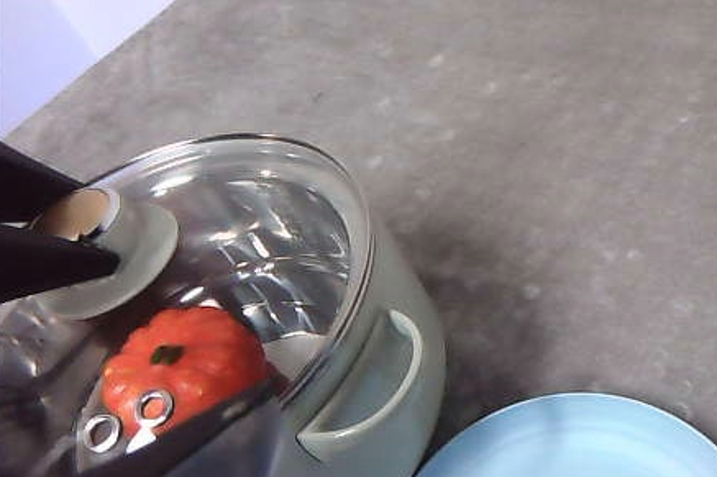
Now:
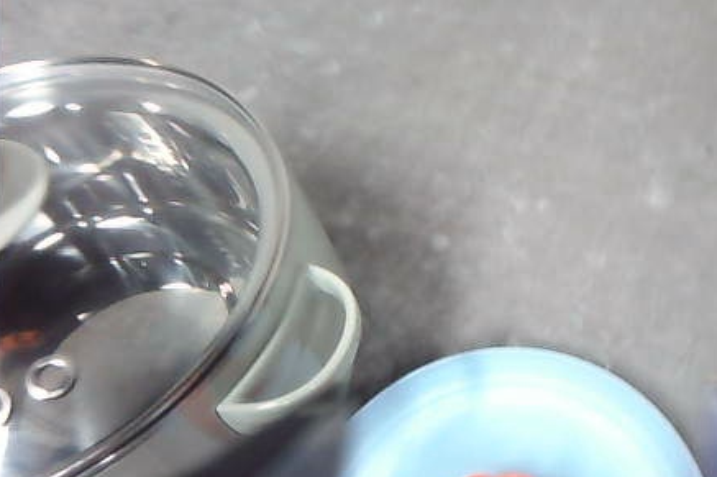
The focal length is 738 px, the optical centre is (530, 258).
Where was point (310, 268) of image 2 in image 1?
[388, 309]
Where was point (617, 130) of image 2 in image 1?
[712, 180]
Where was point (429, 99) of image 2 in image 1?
[531, 158]
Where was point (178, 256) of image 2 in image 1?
[297, 305]
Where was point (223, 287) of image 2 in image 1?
hidden
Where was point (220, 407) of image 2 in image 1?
[301, 435]
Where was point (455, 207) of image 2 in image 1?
[547, 258]
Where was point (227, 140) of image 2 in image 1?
[329, 198]
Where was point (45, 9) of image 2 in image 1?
[217, 96]
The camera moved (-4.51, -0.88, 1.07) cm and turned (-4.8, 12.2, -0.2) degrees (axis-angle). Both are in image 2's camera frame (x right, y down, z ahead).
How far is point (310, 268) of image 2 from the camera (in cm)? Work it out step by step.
In image 1: (388, 309)
Lens distortion: small
Without the rotation = (388, 309) rotated by (4.8, -12.2, 0.2) degrees = (216, 247)
Shift in x = 216 - 310 = -94 px
Pixels from centre = 216 - 530 = -314 px
Depth = (focal length * move right - pixels from centre * move ahead) / shift = (738 * (-4.51) - (-314) * 1.07) / (-94) = (-3328.38 - (-335.98)) / (-94) = -2992.4 / (-94) = 31.8 cm
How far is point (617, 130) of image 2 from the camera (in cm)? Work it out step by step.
In image 1: (712, 180)
Lens distortion: small
Without the rotation = (712, 180) rotated by (4.8, -12.2, 0.2) degrees = (553, 120)
Shift in x = 553 - 617 = -64 px
Pixels from centre = 553 - 530 = 23 px
Depth = (focal length * move right - pixels from centre * move ahead) / shift = (738 * (-4.51) - 23 * 1.07) / (-64) = (-3328.38 - 24.61) / (-64) = -3352.99 / (-64) = 52.4 cm
